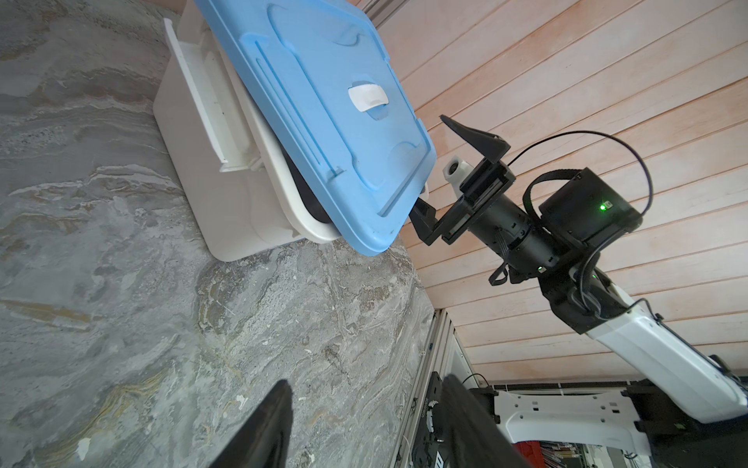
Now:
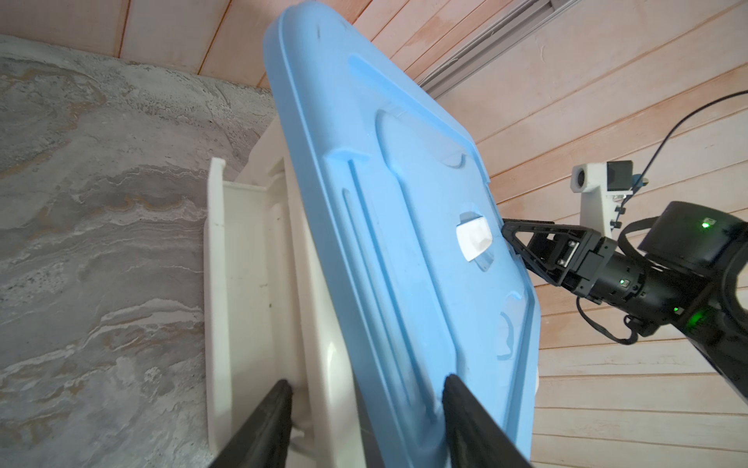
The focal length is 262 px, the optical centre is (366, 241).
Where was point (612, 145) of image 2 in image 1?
[504, 71]
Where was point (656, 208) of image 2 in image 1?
[537, 121]
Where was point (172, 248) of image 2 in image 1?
[141, 132]
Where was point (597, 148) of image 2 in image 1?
[494, 75]
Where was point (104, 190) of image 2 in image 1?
[81, 81]
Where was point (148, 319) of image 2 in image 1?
[131, 176]
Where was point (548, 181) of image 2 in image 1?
[462, 107]
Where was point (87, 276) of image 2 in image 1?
[81, 139]
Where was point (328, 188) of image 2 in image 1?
[232, 24]
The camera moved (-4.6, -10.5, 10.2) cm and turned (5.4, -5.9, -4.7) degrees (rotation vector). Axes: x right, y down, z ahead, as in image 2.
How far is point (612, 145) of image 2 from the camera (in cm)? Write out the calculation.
In image 1: (504, 71)
Lens distortion: small, but non-square pixels can throw off triangulation
Estimated depth: about 45.0 cm
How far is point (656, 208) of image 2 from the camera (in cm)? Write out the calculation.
In image 1: (537, 121)
Lens distortion: small, but non-square pixels can throw off triangulation
Estimated depth: about 44.5 cm
